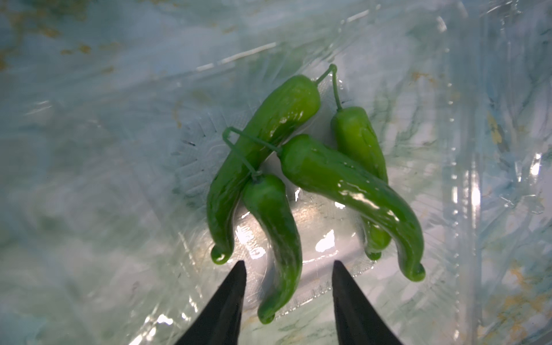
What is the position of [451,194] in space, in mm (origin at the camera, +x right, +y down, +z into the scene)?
(132, 23, 152)

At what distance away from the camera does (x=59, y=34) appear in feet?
0.252

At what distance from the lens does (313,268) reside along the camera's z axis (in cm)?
13.6

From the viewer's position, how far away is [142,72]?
0.283ft

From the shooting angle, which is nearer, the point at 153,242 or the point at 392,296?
the point at 153,242

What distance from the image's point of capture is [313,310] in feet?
0.474

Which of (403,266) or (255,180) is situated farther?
(403,266)

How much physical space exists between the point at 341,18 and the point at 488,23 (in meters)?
0.106

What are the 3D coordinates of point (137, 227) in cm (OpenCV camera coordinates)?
(-7.7, 3.2, 10.1)

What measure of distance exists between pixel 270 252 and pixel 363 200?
6.8 cm

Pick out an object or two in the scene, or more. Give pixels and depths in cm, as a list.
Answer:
- open container (143, 185): 9.7 cm

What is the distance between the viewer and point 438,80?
4.91 inches

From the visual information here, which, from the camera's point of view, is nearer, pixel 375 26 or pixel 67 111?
pixel 67 111

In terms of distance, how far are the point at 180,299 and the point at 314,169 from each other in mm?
111

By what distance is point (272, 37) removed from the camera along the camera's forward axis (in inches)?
3.76

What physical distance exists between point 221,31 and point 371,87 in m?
0.086

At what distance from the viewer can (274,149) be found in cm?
9.4

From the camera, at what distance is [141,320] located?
114 millimetres
